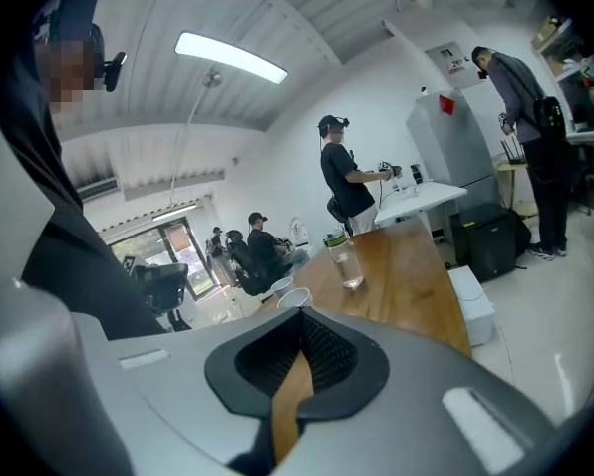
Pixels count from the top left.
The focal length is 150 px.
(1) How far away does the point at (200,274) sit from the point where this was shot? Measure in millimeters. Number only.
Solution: 4260
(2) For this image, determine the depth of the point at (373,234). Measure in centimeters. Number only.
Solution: 76.5
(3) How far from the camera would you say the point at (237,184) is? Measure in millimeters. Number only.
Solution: 3377
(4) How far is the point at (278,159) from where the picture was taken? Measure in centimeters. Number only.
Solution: 248.1
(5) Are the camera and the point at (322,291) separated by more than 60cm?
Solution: No.
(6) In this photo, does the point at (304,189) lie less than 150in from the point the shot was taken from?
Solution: Yes.
